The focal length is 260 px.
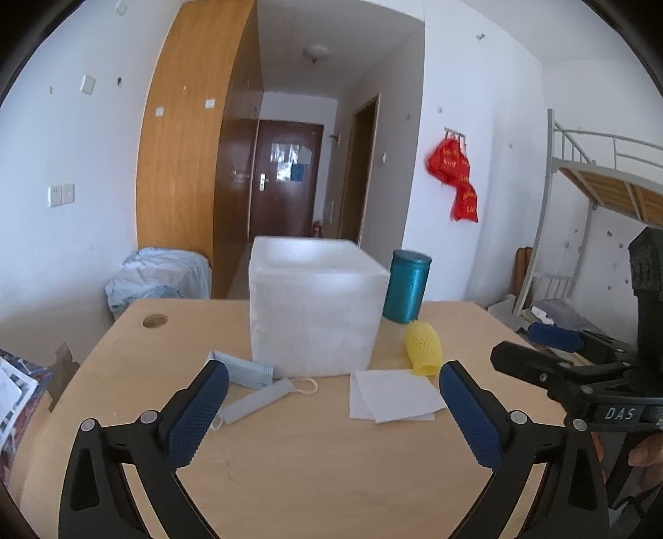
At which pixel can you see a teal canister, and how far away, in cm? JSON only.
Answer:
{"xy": [406, 286], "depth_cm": 51.2}

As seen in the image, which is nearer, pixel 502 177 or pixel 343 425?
pixel 343 425

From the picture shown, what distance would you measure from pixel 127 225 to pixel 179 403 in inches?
68.63

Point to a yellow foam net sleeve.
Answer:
[423,348]

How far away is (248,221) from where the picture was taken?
3718mm

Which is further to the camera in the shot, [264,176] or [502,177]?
[264,176]

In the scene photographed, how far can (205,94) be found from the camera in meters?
1.101

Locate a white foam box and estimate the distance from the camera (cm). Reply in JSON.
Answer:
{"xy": [315, 307], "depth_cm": 30.7}

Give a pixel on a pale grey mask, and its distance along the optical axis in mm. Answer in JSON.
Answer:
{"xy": [259, 400], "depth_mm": 290}

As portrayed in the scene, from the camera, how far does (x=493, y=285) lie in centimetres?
209.8

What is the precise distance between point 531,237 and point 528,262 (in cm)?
27.1

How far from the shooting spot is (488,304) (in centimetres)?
216.9

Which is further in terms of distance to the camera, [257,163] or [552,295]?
[257,163]

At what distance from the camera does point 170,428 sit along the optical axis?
6.0 centimetres

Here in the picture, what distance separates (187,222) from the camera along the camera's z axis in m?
1.422

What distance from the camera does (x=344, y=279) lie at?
0.301 metres

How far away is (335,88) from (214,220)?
114.23 inches

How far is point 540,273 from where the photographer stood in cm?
132.9

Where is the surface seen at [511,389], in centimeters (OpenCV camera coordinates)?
(31.6, 17.8, 34.6)

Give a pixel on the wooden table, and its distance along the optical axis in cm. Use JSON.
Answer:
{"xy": [311, 477], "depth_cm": 20.7}

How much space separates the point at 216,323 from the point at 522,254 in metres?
2.651

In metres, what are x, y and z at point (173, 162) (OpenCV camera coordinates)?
(-1.009, -0.798, 1.234)
